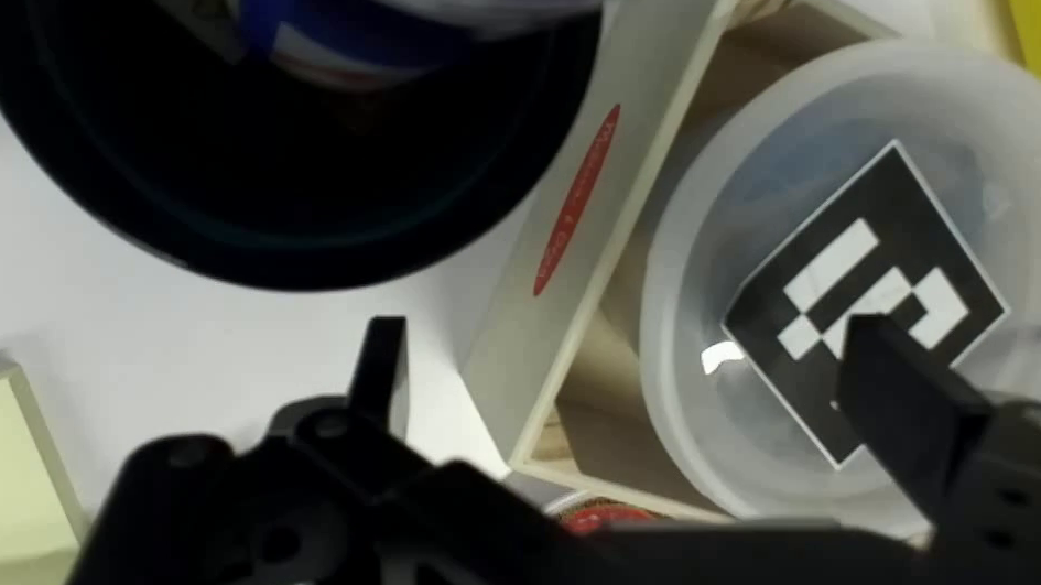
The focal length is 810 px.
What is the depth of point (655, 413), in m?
0.18
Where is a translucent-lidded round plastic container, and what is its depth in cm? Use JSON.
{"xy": [879, 261], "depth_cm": 18.7}
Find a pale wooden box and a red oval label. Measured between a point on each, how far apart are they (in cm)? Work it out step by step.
Pale wooden box: at (527, 353), depth ~ 21.2 cm
Red oval label: at (576, 199), depth ~ 21.7 cm
Difference across the image ~ 4.3 cm
Depth difference = 21.7 - 21.2 = 0.5 cm
Straight-line distance = sqrt(difference across the image**2 + depth difference**2) = sqrt(4.3**2 + 0.5**2) = 4.3 cm
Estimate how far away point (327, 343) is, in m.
0.24
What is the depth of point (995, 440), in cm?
10.9
